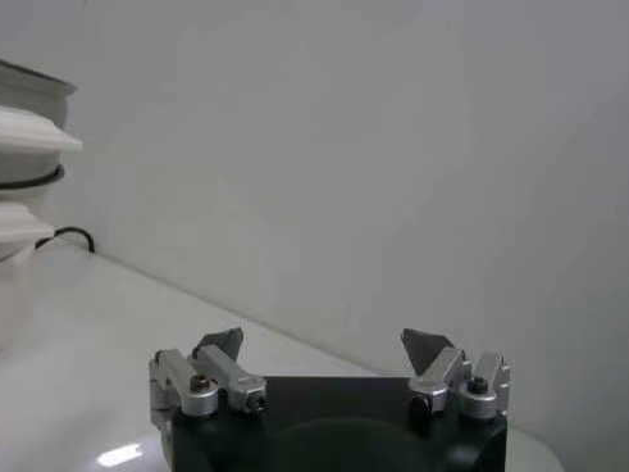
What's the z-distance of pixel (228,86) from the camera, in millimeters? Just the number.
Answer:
536
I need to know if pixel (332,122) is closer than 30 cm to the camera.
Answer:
no
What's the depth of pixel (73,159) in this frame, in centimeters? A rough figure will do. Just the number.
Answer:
59
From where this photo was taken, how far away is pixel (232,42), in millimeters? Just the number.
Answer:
530
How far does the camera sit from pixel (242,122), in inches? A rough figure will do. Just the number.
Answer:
21
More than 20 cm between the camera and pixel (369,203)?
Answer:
yes
